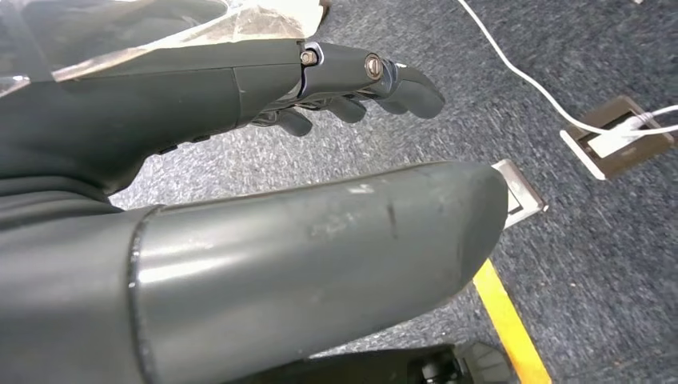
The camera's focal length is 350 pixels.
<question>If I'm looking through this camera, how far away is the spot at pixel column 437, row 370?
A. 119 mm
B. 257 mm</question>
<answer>B.</answer>
